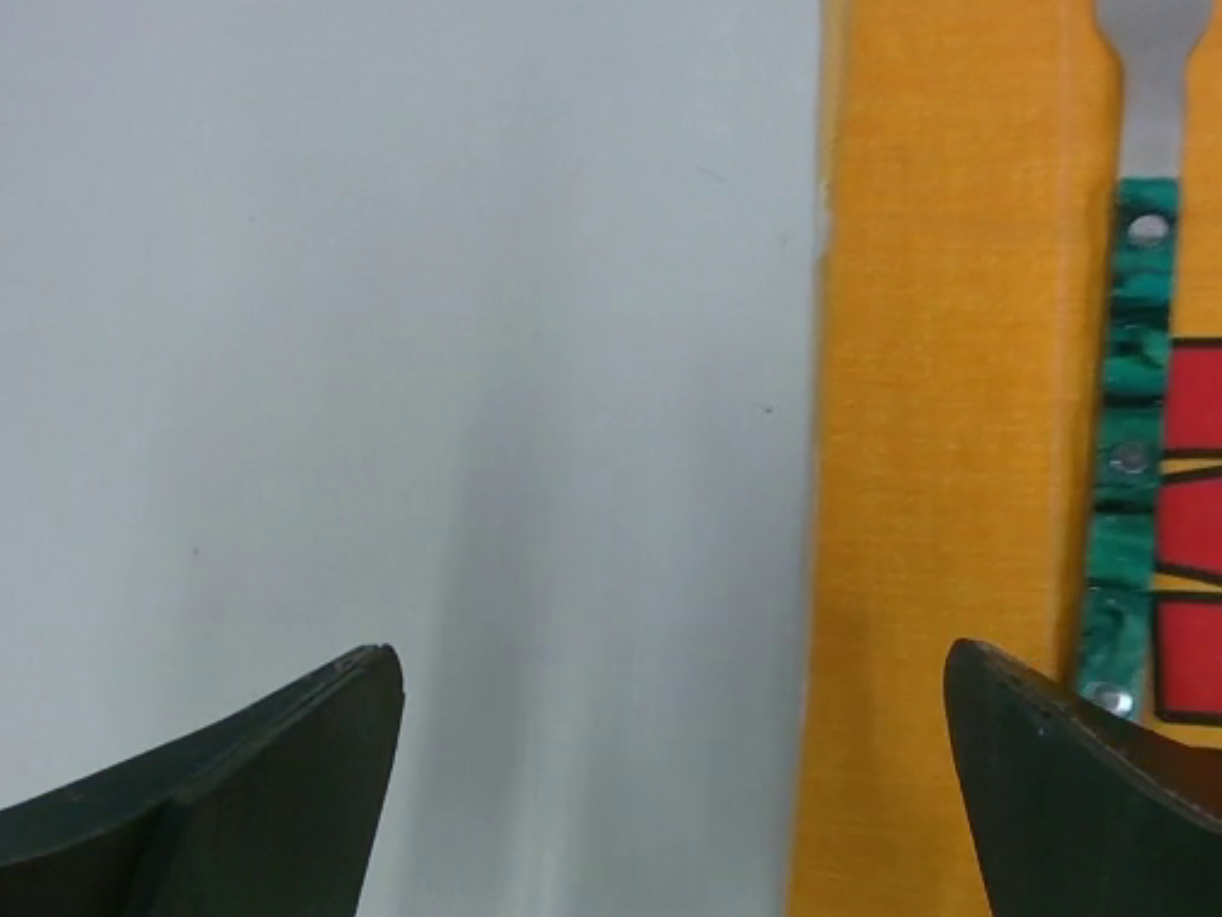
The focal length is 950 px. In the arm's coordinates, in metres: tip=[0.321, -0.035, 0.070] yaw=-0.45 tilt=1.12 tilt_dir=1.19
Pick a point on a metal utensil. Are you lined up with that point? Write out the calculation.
Metal utensil: pixel (1152, 6)
Spot straight below the gripper: (704, 696)
Offset right in the image ≈ 0.102 m
Offset up in the image ≈ 0.146 m
Image right, in the arm's axes = (cos(yaw), sin(yaw)) = (cos(-0.45), sin(-0.45)) = (0.900, -0.435)
Image up, in the arm's axes = (-sin(yaw), cos(yaw)) = (0.435, 0.900)
Move = offset right * image right + offset up * image up = 0.102 * (0.900, -0.435) + 0.146 * (0.435, 0.900) = (0.155, 0.087) m
Goal = tip + move = (0.321, -0.035) + (0.155, 0.087) = (0.476, 0.052) m
Distance to move = sqrt(0.155^2 + 0.087^2) = 0.178 m
Lined up (within 0.02 m)? 0.178 >= 0.02, so no
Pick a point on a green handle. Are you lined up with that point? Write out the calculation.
Green handle: pixel (1126, 462)
Spot straight below the gripper: (704, 696)
Offset right in the image ≈ 0.083 m
Offset up in the image ≈ 0.041 m
Image right, in the arm's axes = (cos(yaw), sin(yaw)) = (cos(-0.45), sin(-0.45)) = (0.900, -0.435)
Image up, in the arm's axes = (-sin(yaw), cos(yaw)) = (0.435, 0.900)
Move = offset right * image right + offset up * image up = 0.083 * (0.900, -0.435) + 0.041 * (0.435, 0.900) = (0.093, 0.001) m
Goal = tip + move = (0.321, -0.035) + (0.093, 0.001) = (0.414, -0.034) m
Distance to move = sqrt(0.093^2 + 0.001^2) = 0.093 m
Lined up (within 0.02 m)? 0.093 >= 0.02, so no
